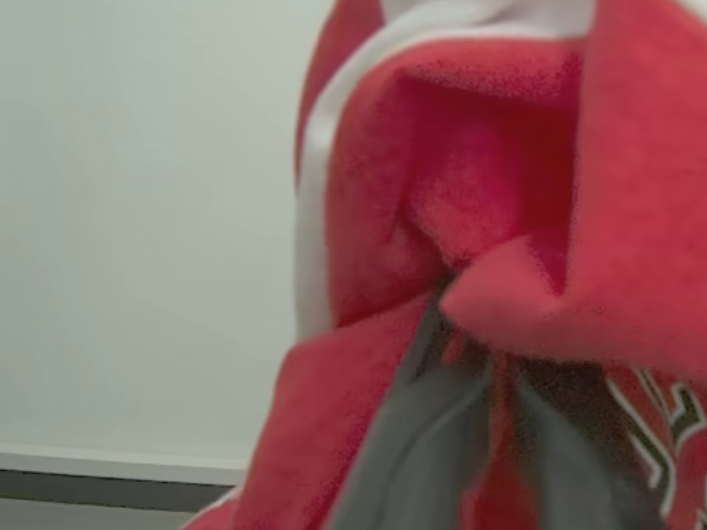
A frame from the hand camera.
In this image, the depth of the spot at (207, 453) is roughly 84 centimetres.
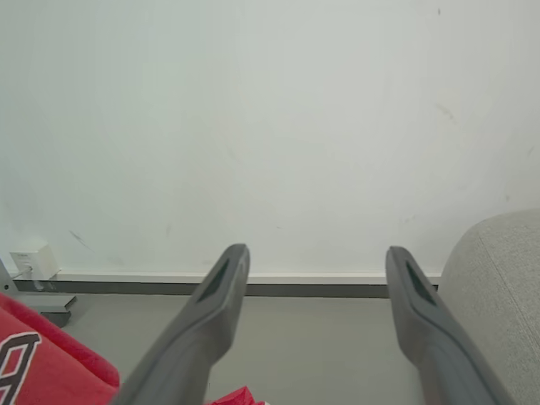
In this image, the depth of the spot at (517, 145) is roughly 59 centimetres.
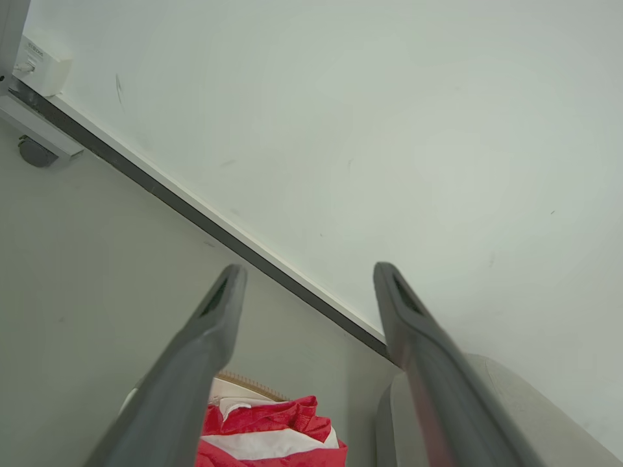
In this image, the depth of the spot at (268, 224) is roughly 78 centimetres.
